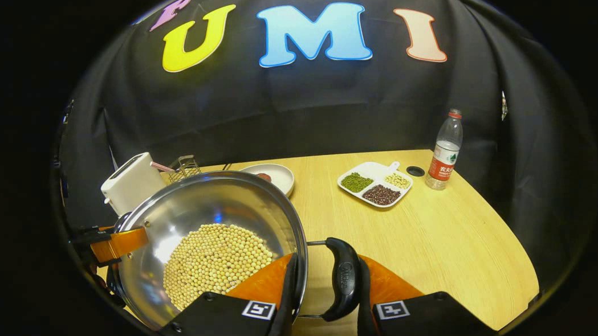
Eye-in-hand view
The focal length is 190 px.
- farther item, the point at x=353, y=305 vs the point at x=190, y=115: the point at x=190, y=115
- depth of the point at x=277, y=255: 7.2 inches
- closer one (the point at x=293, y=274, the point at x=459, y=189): the point at x=293, y=274
